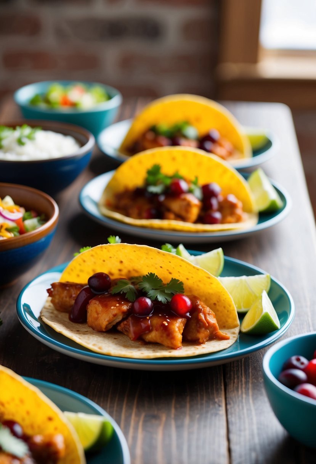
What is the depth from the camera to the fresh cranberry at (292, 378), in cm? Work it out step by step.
Opposite edges: (278, 378), (307, 378)
Actual span across the line of sight: about 2.5 cm
Apparent span = 307 - 278 = 29 px
Focal length: about 1460 px
Distance from the camera = focal length * actual span / apparent span = 1460 * 2.5 / 29 = 125.9 cm
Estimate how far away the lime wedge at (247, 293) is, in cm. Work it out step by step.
Opposite edges: (217, 278), (270, 278)
Actual span across the line of sight: about 5.1 cm
Apparent span = 270 - 217 = 53 px
Distance from the camera = focal length * actual span / apparent span = 1460 * 5.1 / 53 = 140.5 cm
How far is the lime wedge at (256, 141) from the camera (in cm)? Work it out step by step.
Opposite edges: (248, 139), (268, 139)
Actual span across the line of sight: about 2.5 cm
Apparent span = 268 - 248 = 20 px
Distance from the camera = focal length * actual span / apparent span = 1460 * 2.5 / 20 = 182.5 cm
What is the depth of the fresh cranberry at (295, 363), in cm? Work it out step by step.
Opposite edges: (285, 362), (308, 363)
Actual span across the line of sight: about 2.0 cm
Apparent span = sqrt((308 - 285)^2 + (363 - 362)^2) = 23 px
Distance from the camera = focal length * actual span / apparent span = 1460 * 2.0 / 23 = 127.0 cm
